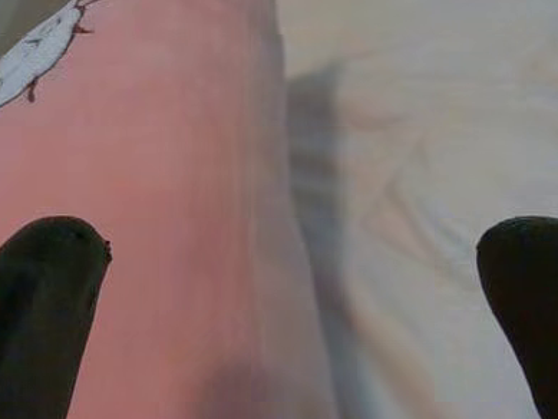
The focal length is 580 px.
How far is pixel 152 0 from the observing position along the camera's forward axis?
0.832ft

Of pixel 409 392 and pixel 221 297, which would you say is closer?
pixel 221 297

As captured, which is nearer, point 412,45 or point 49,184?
point 49,184

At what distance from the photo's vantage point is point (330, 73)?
40.3 centimetres

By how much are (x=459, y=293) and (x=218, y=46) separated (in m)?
0.154

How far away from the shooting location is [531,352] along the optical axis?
0.092 meters

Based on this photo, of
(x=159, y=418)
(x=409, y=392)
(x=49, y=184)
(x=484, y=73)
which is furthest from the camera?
(x=484, y=73)

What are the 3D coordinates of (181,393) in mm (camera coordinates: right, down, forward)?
(-26, 48, 151)

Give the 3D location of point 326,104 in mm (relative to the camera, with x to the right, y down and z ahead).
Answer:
(31, -71, 388)

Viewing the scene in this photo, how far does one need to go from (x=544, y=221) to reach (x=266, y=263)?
4.43 inches

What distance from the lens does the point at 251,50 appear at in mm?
254

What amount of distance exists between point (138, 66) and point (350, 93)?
7.40 inches

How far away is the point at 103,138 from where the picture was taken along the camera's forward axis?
20.4cm

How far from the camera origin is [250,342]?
173 mm

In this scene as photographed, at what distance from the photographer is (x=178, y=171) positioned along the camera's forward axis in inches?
7.67

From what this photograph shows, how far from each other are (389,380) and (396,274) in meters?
0.053

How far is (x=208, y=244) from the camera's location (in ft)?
0.607

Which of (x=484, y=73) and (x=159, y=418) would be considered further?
(x=484, y=73)

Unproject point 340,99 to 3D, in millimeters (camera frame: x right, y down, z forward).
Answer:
(40, -73, 384)

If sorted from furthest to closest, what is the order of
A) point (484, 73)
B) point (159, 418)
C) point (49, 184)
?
1. point (484, 73)
2. point (49, 184)
3. point (159, 418)

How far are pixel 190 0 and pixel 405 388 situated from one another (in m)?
0.195

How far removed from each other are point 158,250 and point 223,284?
0.022 metres

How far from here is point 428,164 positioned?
0.321 metres
